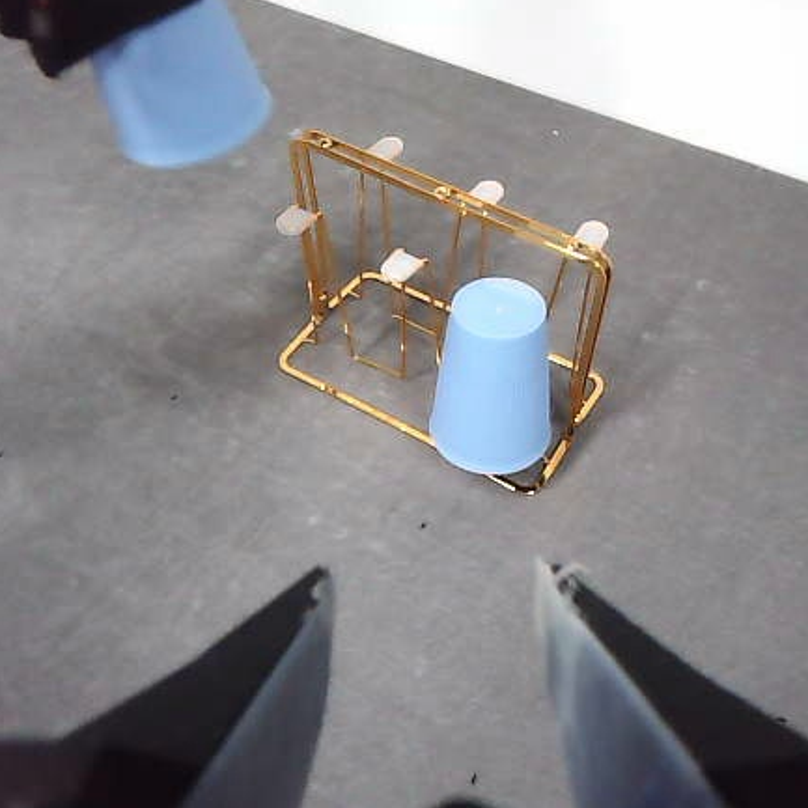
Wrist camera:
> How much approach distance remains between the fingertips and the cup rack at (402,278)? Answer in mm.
409 millimetres more.
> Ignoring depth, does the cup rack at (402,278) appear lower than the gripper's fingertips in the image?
No.
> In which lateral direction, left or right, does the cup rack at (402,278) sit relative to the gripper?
It's left for the cup rack at (402,278).
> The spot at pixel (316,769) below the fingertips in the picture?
Yes.
